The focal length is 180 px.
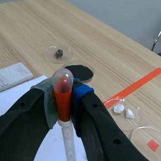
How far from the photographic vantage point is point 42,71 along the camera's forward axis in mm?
499

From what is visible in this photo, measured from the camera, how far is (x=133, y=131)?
1.283 feet

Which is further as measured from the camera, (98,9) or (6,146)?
(98,9)

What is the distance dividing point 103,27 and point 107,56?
0.643 feet

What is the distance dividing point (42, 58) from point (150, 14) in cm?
93.6

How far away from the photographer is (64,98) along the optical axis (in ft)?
0.349

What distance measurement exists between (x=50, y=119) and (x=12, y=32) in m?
0.591

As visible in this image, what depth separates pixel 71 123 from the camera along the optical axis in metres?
0.121

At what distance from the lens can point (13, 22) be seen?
675 millimetres

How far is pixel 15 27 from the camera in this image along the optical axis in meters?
0.651

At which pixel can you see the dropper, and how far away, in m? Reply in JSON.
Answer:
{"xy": [62, 81], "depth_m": 0.100}

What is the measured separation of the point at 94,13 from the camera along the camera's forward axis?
1.310m

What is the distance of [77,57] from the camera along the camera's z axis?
564mm

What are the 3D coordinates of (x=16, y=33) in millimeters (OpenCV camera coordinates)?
(-219, -160, 623)

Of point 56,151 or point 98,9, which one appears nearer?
point 56,151

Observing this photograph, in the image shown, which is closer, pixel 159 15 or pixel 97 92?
pixel 97 92

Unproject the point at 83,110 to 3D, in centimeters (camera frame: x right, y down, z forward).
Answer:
(0.2, 1.6, 9.4)
